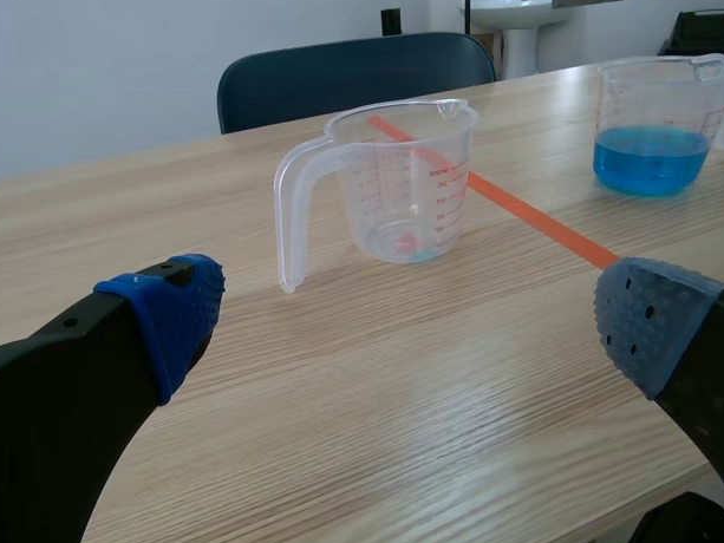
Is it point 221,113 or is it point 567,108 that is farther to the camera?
point 221,113

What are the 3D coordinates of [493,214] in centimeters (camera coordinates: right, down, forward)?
(10.1, -4.4, 35.7)

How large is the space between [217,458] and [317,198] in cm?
26.3

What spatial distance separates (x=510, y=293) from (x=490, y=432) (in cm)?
10.2

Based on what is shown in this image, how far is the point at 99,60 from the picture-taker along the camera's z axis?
4.404 ft

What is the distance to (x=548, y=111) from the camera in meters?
0.57

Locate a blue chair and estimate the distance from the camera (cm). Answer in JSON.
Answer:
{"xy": [351, 74], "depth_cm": 71.8}

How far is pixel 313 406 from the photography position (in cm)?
21.2

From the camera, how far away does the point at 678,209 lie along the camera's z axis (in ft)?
1.11

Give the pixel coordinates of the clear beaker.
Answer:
[397, 187]

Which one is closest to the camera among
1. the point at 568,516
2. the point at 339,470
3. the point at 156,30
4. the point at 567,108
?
the point at 568,516

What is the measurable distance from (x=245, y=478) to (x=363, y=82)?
2.146 feet

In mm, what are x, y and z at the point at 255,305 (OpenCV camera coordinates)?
(-65, 21, 286)

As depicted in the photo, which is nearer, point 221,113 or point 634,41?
point 221,113

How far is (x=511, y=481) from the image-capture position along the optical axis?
17.2cm

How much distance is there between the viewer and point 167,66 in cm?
143.1

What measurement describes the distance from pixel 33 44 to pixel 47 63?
1.96 inches

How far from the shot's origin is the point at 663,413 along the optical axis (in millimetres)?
191

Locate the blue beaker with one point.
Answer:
(653,126)

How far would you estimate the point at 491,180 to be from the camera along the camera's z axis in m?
0.41
